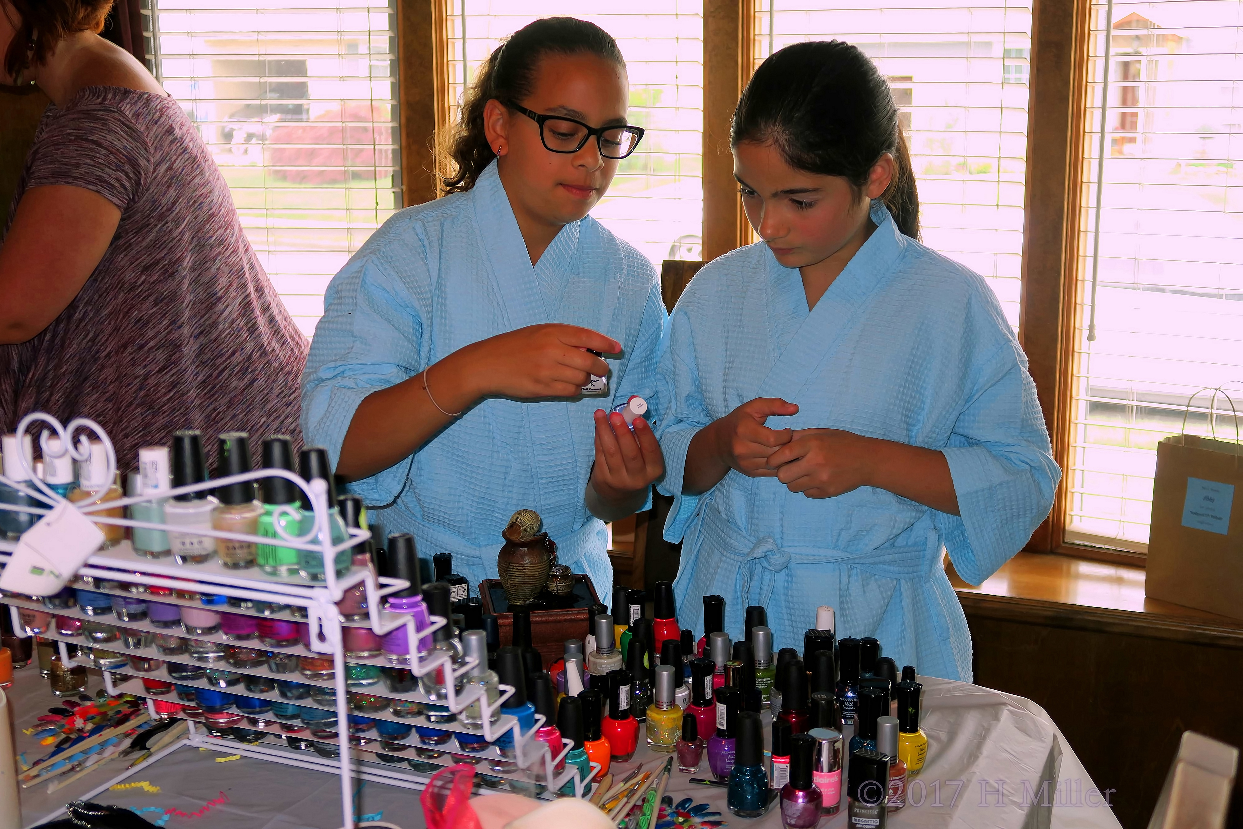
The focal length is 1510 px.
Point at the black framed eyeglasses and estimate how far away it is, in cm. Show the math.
Pixel: (581, 134)
Endpoints: (505, 104), (638, 145)
Apparent size = sqrt((638 - 505)**2 + (145 - 104)**2) = 139 px
Actual size ~ 14.1 cm
Distance = focal length * actual size / apparent size = 1510 * 14.1 / 139 = 153.2 cm
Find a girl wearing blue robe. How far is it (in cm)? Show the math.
Pixel: (842, 389)
Endpoints: (807, 46), (887, 653)
Apparent size = sqrt((887 - 807)**2 + (653 - 46)**2) = 612 px
Actual size ~ 63.5 cm
Distance = focal length * actual size / apparent size = 1510 * 63.5 / 612 = 156.7 cm
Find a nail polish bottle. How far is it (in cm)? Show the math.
Pixel: (274, 505)
Endpoints: (277, 574), (279, 435)
Apparent size = sqrt((279 - 277)**2 + (574 - 435)**2) = 139 px
Actual size ~ 10.1 cm
Distance = focal length * actual size / apparent size = 1510 * 10.1 / 139 = 109.7 cm
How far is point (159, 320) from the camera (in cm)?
179.4
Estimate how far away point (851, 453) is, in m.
1.496
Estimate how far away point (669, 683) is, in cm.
130.9
